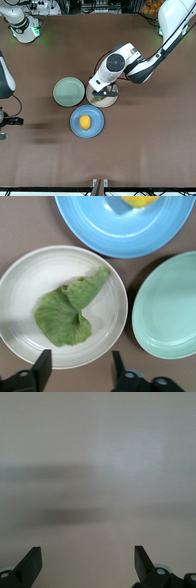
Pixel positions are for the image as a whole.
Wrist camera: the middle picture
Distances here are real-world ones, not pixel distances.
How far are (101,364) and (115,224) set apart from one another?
0.804ft

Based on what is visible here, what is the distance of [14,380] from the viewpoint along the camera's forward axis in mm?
105

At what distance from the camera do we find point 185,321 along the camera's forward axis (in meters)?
0.327

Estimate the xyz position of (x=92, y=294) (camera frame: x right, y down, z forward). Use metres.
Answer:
(-0.008, 0.001, 0.259)

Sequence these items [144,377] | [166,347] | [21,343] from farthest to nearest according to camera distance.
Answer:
[144,377] > [166,347] > [21,343]

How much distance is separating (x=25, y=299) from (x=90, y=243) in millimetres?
125

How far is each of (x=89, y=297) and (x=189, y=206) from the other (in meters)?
0.186

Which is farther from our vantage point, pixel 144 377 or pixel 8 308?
pixel 144 377

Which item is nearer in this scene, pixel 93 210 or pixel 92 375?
pixel 93 210

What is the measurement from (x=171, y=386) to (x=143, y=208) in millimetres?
229

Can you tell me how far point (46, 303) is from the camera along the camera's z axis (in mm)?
256

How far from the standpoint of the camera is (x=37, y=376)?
0.388 feet

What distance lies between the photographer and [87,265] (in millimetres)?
252

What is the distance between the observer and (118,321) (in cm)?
27.9

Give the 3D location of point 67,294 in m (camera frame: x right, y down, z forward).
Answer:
(-0.044, 0.001, 0.251)

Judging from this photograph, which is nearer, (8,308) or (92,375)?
(8,308)

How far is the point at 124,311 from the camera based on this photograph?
0.269 meters

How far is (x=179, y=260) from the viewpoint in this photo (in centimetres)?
27.3

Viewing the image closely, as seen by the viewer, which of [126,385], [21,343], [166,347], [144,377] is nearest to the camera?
[126,385]

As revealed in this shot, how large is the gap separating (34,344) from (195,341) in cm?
29.6

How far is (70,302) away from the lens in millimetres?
260

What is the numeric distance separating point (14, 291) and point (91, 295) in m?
0.110

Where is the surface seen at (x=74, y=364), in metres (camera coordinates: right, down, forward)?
(-0.040, 0.120, 0.288)
